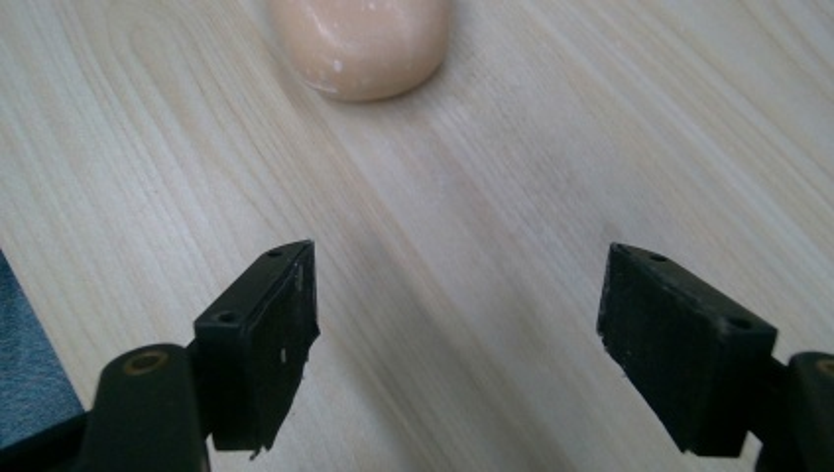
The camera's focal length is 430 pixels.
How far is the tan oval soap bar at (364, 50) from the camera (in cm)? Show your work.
True span ≈ 4.7 cm
Edges: (288, 50), (445, 50)
Span in the image = 445 - 288 = 157 px
Distance from the camera = focal length × true span / span in the image = 430 × 4.7 / 157 = 12.9 cm
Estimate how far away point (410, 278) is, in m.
0.132
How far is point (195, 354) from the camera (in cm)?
6.4
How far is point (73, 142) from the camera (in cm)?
14.1
